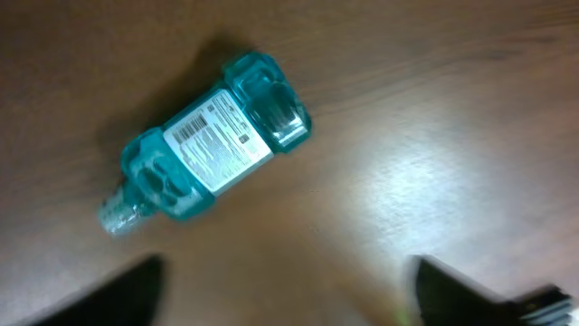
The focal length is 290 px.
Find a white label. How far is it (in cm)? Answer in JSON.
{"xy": [213, 139], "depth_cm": 21.3}
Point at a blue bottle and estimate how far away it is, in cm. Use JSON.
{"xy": [192, 157], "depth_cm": 21.1}
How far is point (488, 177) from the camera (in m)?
0.312
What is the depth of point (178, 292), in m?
0.287
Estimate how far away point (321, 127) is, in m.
0.262
